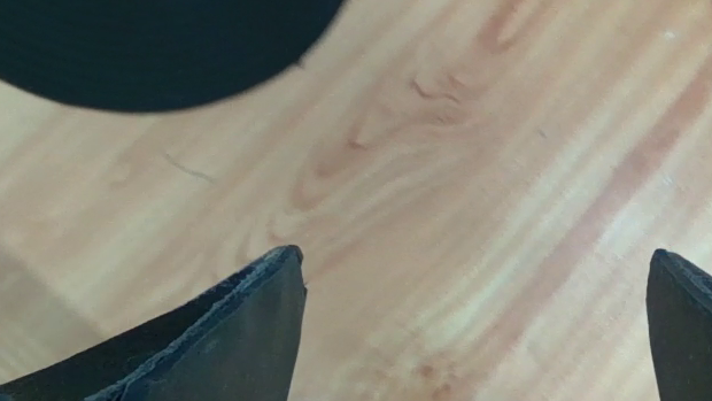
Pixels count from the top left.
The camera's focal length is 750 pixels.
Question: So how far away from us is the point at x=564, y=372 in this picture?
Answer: The camera is separated from the point at x=564, y=372 by 13.1in.

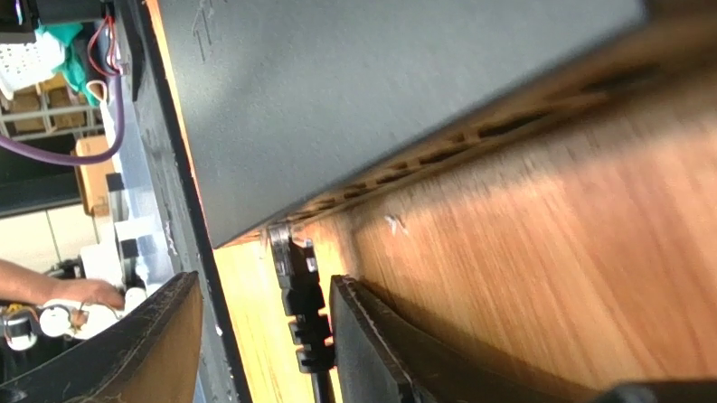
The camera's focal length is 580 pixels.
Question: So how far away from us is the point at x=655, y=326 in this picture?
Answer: The camera is separated from the point at x=655, y=326 by 2.8in.

